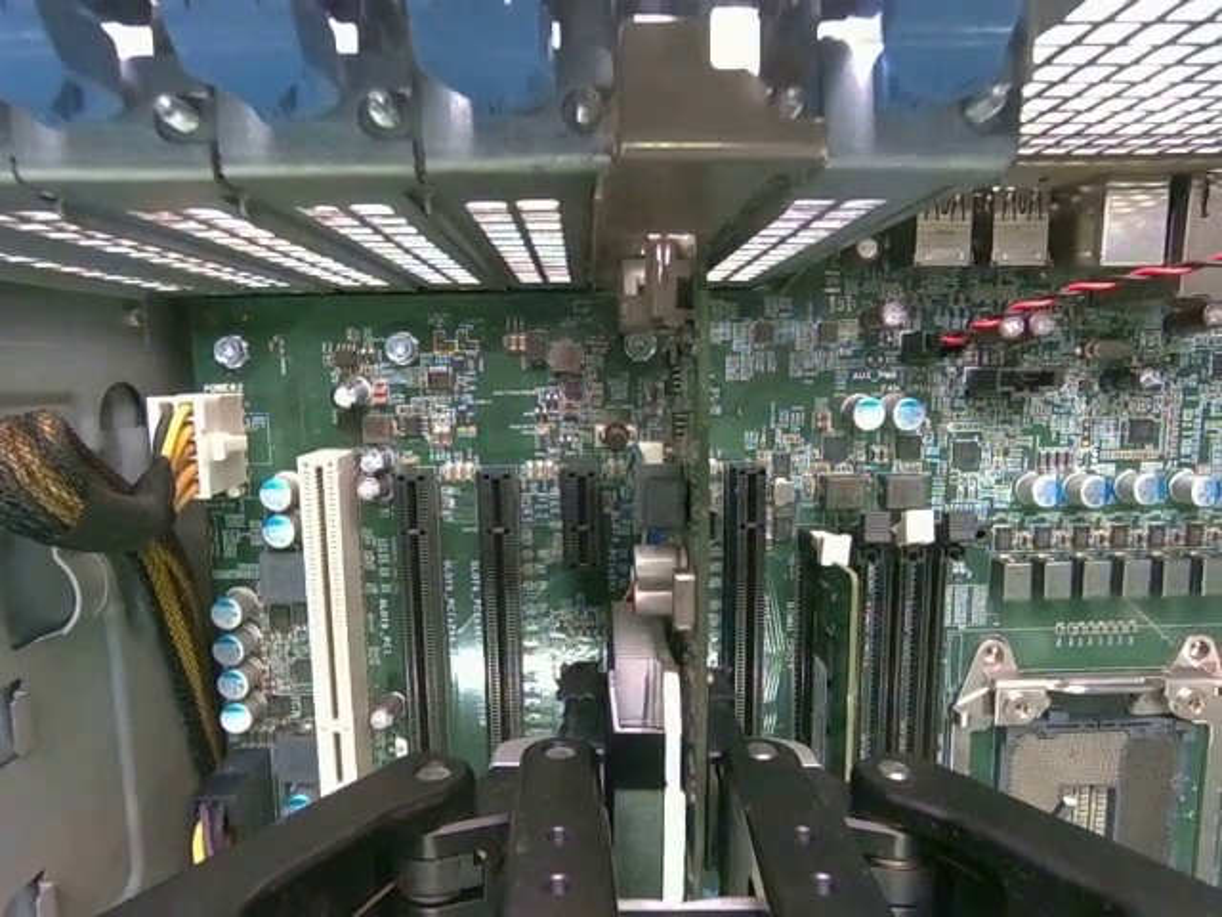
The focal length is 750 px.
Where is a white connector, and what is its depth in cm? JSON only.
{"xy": [218, 415], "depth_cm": 17.3}
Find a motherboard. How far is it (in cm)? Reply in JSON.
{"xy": [944, 511], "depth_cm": 19.4}
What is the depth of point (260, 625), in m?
0.193
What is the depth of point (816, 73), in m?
0.076
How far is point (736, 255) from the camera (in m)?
0.133
